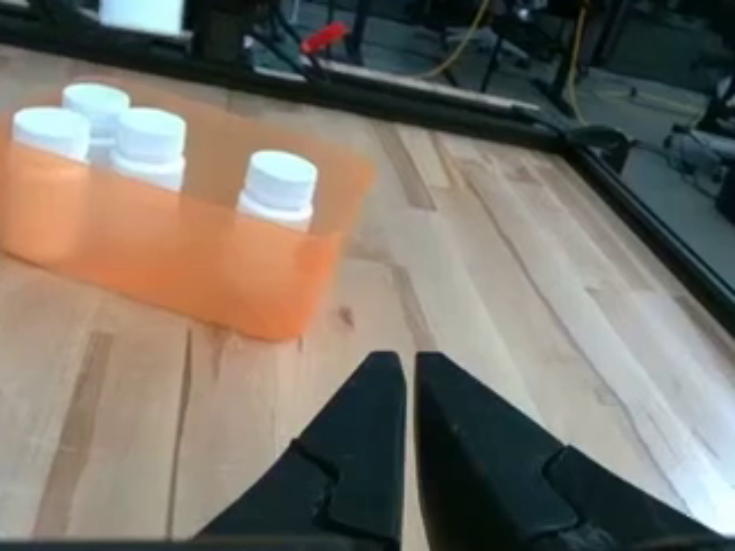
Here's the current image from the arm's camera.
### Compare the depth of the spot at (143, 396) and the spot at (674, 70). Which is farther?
The spot at (674, 70)

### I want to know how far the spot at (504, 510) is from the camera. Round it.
3 in

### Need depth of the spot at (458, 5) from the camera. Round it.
157 in

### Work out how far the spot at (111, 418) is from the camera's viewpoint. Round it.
12 in

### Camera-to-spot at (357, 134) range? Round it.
27 in

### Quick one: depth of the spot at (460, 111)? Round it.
31 in

